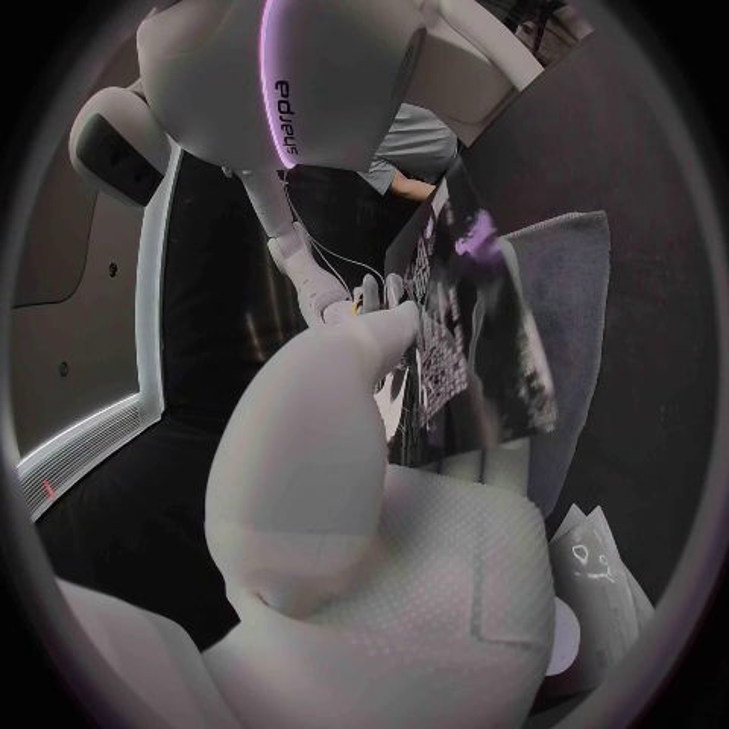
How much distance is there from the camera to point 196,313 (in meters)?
1.073

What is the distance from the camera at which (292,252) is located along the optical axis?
0.450 m

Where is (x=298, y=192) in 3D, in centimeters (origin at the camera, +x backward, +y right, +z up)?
(-97.2, -38.4, 77.4)

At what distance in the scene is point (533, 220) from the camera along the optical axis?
16.1cm

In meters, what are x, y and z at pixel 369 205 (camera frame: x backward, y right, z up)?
(-1.070, 0.016, 0.739)

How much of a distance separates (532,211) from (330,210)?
1.105m

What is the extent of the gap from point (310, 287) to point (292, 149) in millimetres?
220

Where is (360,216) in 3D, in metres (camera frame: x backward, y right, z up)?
(-1.070, -0.036, 0.679)

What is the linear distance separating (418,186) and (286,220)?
27.85 inches

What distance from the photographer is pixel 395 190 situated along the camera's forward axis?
83.9 centimetres

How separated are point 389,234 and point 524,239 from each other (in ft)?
3.489

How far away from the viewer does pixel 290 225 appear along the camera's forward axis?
17.61 inches

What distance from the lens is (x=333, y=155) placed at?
235mm

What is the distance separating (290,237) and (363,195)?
832mm

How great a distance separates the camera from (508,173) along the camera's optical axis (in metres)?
0.189

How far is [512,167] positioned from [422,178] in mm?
872

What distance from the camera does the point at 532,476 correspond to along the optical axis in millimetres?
148

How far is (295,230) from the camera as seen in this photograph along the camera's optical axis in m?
0.453
